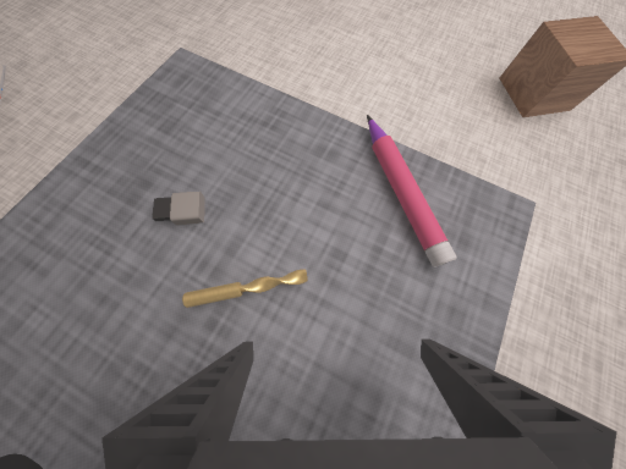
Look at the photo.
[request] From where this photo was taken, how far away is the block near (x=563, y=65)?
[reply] Approximately 191 mm.
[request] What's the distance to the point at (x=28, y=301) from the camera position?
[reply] Approximately 161 mm.
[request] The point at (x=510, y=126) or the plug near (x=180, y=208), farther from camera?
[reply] The point at (x=510, y=126).
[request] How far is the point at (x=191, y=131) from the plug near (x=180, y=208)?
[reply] Approximately 75 mm.
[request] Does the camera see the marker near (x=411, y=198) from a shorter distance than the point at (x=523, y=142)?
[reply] Yes.
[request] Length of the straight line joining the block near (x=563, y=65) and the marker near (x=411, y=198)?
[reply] Approximately 153 mm.
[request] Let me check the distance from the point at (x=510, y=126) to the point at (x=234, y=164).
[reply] Approximately 236 mm.
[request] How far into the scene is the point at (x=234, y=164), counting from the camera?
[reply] Approximately 200 mm.
